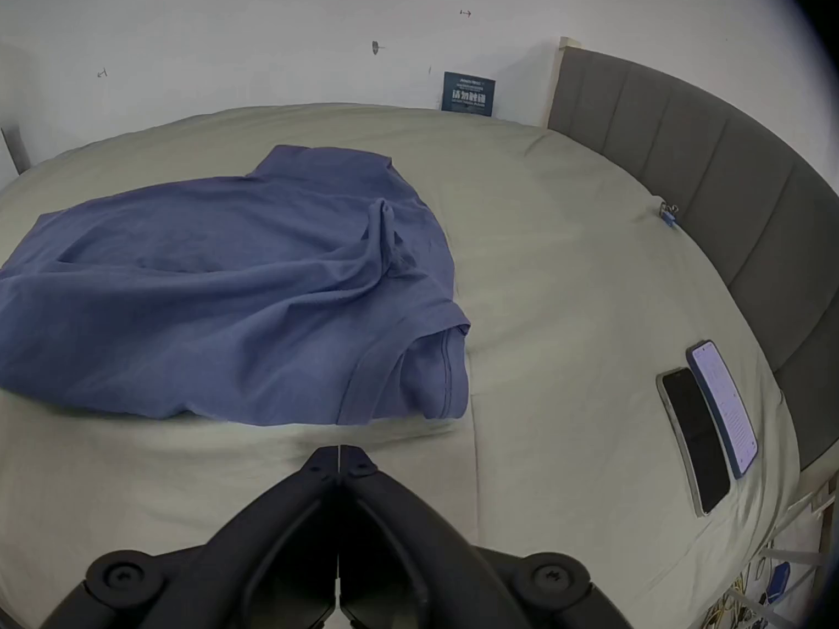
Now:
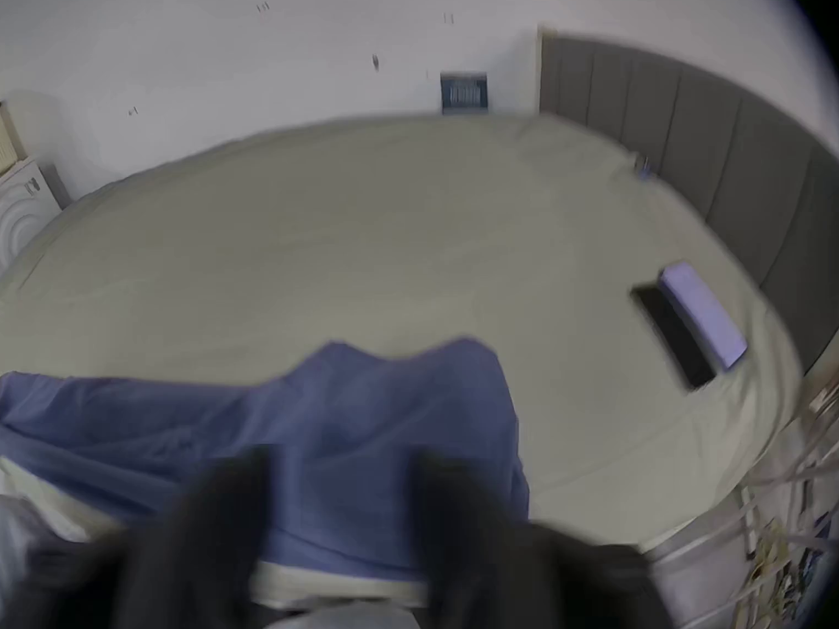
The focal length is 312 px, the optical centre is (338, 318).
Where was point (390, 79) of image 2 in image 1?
[390, 70]
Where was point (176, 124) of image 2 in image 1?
[146, 92]
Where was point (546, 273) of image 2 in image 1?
[564, 343]
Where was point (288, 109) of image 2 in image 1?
[269, 87]
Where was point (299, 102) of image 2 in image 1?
[282, 80]
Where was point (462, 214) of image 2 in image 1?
[458, 239]
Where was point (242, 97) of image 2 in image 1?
[219, 68]
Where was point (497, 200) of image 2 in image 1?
[503, 225]
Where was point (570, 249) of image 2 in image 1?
[592, 307]
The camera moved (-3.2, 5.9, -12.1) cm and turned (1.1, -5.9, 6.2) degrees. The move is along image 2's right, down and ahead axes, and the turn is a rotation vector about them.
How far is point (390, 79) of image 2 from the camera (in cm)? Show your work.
In image 1: (390, 70)
Lens distortion: too large to triangulate
Depth by eye ≈ 85.3 cm
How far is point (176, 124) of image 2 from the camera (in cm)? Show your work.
In image 1: (146, 92)
Lens distortion: too large to triangulate
Depth by eye ≈ 95.8 cm
